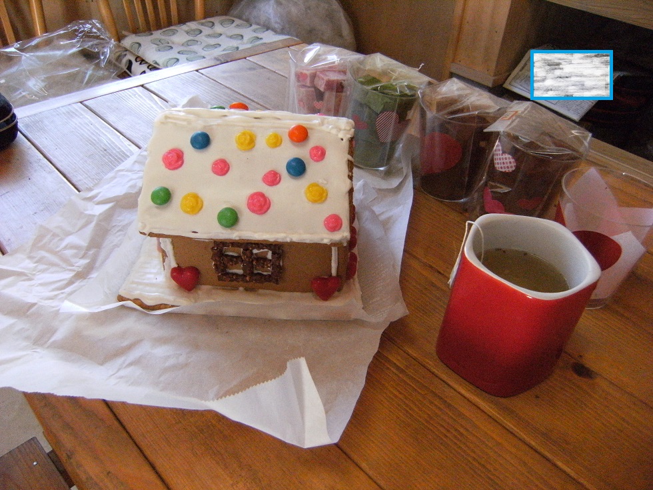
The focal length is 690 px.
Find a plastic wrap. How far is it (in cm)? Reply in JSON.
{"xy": [455, 137], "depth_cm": 63.1}
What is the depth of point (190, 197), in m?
0.519
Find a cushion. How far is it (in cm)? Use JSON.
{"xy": [190, 42], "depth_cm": 132.5}
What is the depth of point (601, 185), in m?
0.583
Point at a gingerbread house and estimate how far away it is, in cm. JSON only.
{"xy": [252, 199], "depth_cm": 51.9}
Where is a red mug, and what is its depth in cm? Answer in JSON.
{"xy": [510, 311], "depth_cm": 45.1}
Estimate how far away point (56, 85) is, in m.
1.170
